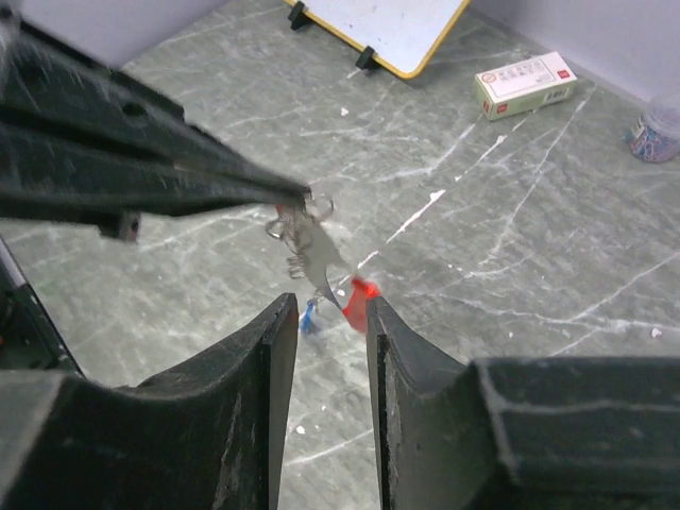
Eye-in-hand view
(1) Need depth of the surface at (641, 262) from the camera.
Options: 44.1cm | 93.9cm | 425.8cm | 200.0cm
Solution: 44.1cm
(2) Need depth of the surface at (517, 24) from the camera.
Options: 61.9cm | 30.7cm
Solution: 61.9cm
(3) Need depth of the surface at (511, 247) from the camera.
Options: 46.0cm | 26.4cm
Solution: 46.0cm
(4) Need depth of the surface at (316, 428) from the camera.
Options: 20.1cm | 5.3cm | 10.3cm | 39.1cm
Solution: 39.1cm
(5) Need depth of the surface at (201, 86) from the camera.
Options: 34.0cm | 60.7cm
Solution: 60.7cm
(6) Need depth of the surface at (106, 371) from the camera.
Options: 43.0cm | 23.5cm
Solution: 43.0cm
